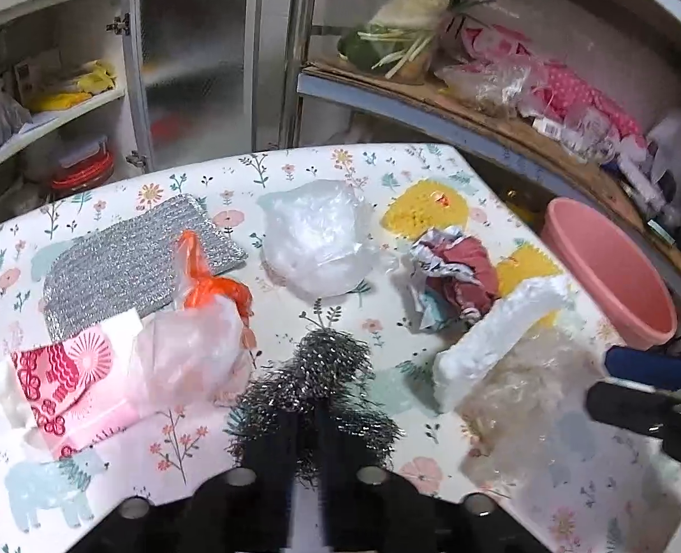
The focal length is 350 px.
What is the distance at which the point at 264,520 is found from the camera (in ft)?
0.198

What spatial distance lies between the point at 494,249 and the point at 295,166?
18.5cm

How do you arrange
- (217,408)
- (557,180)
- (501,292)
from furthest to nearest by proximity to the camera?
(557,180), (501,292), (217,408)

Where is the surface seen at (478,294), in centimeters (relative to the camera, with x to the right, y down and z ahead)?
(7.4, 0.8, 17.5)

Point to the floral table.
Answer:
(1, 448)

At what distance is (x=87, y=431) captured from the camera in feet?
0.360

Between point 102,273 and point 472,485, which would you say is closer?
point 472,485

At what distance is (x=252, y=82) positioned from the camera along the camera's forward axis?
1.788 feet

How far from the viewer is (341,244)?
174mm

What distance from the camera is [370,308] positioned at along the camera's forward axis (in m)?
0.204

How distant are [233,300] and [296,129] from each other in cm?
53.9

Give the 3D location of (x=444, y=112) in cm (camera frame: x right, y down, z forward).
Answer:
(15.5, -24.2, 44.9)

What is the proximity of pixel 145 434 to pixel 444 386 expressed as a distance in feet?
0.465

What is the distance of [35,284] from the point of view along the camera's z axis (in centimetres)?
16.8

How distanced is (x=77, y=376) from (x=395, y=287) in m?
0.187

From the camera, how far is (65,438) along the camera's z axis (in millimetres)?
104

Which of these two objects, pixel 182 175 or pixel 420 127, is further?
pixel 420 127

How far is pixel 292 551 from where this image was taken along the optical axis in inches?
4.12
